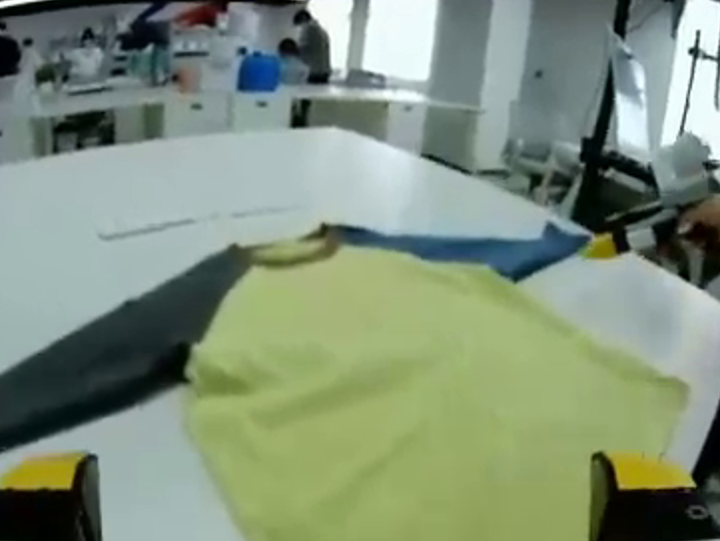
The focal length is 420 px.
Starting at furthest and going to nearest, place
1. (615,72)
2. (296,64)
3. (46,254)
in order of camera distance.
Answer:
(296,64) → (615,72) → (46,254)

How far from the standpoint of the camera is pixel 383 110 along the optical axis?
10.052 ft

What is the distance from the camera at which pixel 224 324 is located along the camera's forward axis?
0.333 m

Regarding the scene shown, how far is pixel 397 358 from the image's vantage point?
0.316m

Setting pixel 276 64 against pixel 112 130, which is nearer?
pixel 276 64

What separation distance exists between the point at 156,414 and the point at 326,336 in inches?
5.75

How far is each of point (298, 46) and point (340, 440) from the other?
14.625ft

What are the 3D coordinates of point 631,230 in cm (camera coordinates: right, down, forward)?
(31.4, -4.8, 41.7)

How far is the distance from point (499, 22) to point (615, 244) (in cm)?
429.1

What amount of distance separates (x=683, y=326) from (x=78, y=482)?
589 millimetres

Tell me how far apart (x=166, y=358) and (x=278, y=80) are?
104.90 inches

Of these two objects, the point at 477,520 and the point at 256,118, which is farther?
the point at 256,118

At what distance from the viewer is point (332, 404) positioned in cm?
26.7

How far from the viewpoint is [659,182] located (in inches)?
14.90

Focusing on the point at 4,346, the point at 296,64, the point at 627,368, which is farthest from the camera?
the point at 296,64

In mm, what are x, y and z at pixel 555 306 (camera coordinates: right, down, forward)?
(215, 38, 430)

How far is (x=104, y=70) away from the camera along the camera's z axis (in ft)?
14.610

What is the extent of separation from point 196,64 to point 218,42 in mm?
241

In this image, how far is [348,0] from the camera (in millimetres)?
5529

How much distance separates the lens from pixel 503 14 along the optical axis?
3.675 metres

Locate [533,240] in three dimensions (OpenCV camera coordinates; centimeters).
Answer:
(25.9, -4.6, 59.5)

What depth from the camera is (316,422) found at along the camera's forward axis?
0.831 feet

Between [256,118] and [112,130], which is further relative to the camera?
[112,130]
